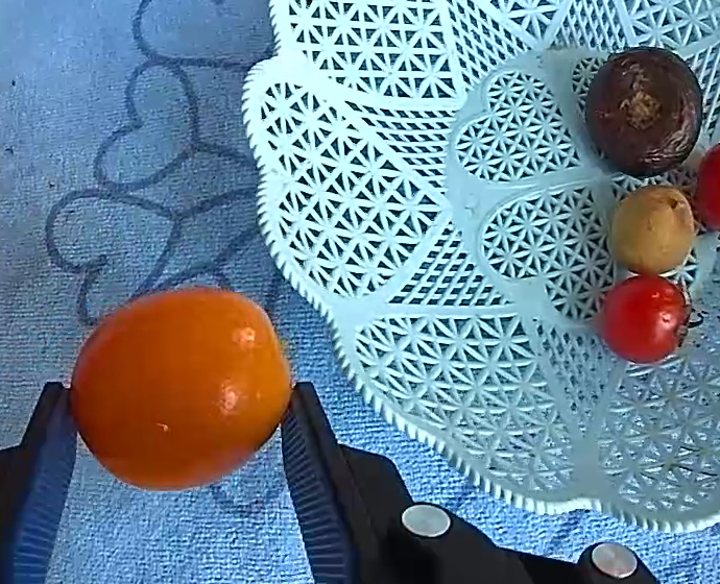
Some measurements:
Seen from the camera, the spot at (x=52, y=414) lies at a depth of 100 millimeters.
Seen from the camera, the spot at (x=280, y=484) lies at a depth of 182 millimeters.
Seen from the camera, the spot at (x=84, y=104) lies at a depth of 224 millimeters.
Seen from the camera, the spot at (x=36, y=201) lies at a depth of 214 millimeters.
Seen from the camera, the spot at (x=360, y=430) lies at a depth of 187 millimeters.
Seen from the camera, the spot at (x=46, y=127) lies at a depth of 222 millimeters.
